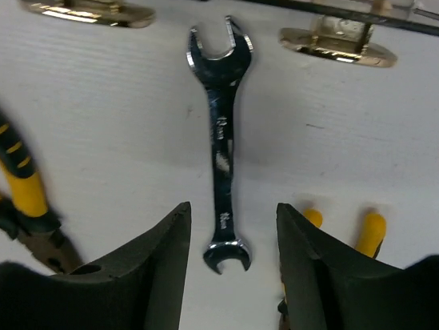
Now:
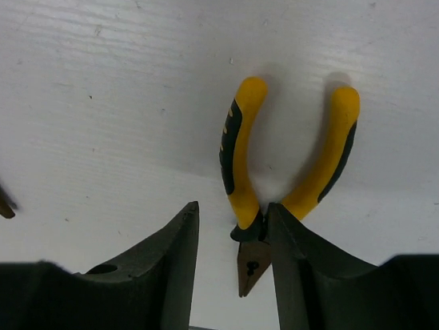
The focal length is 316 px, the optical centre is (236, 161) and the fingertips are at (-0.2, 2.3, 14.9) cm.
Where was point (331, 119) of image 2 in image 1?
[364, 234]
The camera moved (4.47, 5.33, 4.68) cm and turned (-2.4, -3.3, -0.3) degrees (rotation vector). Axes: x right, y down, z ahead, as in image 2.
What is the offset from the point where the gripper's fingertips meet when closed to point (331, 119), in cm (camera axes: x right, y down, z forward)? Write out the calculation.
In image 1: (364, 234)
Lens distortion: small
Without the rotation = (364, 234) rotated by (2.4, 3.3, 0.3) degrees = (384, 223)
Parallax in y = 223 - 119 = 104 px
Pixels from centre = 223 - 161 = 62 px
Depth = (focal length · move down - pixels from centre · move ahead) / parallax = (316 · 5.33 - 62 · 4.68) / 104 = (1684.28 - 290.16) / 104 = 1394.12 / 104 = 13.4 cm
Right of the camera = (x - centre x) · depth / focal length = (331 - 236) · 13.4 / 316 = 4.0 cm
Down from the camera = (y - centre y) · depth / focal length = (119 - 161) · 13.4 / 316 = -1.8 cm
From the fingertips = (right, down, depth) - fingertips = (4.0, -1.8, 13.4) - (-0.2, 2.3, 14.9) = (4.2, -4.1, -1.5) cm
Between the fingers? no
